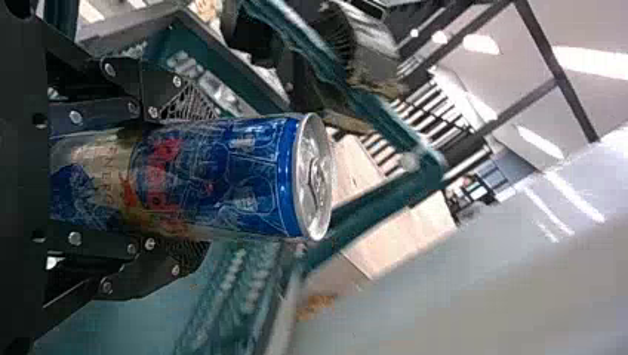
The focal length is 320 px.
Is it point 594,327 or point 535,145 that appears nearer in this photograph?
point 594,327

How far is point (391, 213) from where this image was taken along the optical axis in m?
0.193

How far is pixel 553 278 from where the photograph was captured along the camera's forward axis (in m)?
0.138

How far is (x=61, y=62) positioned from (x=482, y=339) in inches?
8.18

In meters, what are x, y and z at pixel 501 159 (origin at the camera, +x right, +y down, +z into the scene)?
(1.777, -0.167, 3.119)

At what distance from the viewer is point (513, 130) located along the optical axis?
3.120 metres

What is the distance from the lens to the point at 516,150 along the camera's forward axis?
317.4 cm

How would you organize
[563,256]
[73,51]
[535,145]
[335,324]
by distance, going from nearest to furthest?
[73,51], [563,256], [335,324], [535,145]

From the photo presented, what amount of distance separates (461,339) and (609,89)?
2996 millimetres

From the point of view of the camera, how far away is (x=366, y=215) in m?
0.197

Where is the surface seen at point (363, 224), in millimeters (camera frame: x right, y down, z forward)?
(27, 30, 198)

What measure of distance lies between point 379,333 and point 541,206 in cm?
10.0

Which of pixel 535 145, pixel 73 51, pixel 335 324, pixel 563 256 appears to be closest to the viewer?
pixel 73 51

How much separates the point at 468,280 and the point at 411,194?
0.182 ft

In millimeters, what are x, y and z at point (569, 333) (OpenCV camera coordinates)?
(114, 72, 145)

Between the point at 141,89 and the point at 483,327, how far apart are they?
189 millimetres

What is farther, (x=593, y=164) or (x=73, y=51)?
(x=593, y=164)

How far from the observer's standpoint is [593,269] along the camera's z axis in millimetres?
134

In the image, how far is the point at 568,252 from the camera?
132 millimetres

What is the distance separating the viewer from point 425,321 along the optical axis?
0.155m

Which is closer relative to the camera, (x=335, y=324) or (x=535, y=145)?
(x=335, y=324)

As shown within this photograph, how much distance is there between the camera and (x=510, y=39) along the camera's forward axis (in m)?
2.648

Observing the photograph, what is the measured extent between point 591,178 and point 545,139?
3.614 metres
